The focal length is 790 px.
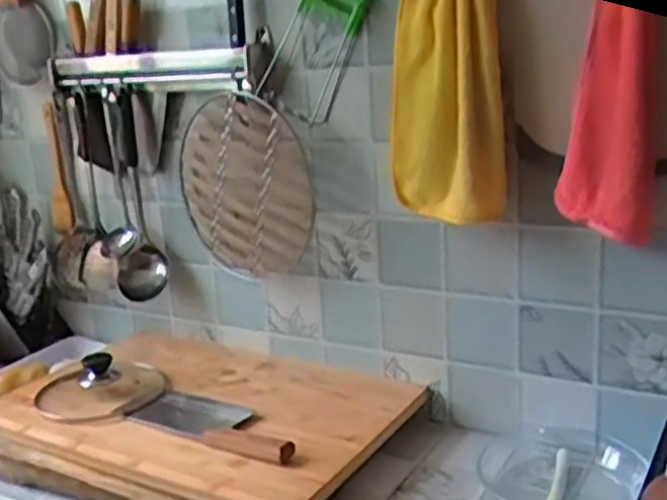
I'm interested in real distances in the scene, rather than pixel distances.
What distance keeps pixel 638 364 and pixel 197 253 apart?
26.89 inches

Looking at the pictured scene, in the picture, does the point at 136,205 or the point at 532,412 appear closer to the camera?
the point at 532,412

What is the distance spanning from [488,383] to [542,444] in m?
0.11

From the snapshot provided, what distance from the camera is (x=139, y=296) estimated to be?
133.4cm

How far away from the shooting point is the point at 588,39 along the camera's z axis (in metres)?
0.76

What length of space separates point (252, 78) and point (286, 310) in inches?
14.06

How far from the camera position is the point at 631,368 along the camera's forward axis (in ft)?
3.32

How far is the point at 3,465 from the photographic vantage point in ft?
3.49

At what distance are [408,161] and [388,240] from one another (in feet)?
0.48

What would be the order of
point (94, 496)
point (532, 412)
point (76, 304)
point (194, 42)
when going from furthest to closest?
point (76, 304) → point (194, 42) → point (532, 412) → point (94, 496)

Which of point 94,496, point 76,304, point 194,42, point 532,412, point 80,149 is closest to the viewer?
point 94,496

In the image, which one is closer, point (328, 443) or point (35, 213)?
point (328, 443)

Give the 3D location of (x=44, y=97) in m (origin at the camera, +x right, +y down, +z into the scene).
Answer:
(-0.514, -0.271, 1.395)

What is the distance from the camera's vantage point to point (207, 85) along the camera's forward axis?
3.831 feet

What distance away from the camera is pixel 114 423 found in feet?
3.48

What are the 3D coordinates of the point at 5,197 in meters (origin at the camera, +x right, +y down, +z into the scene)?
(-0.614, -0.098, 1.470)

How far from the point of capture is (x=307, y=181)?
1.08m

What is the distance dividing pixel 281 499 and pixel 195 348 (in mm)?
503

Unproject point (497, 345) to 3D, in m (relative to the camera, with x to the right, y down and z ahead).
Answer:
(0.223, 0.130, 1.080)

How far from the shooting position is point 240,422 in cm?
108.7

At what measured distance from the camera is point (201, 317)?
52.47 inches

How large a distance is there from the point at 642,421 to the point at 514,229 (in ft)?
0.96
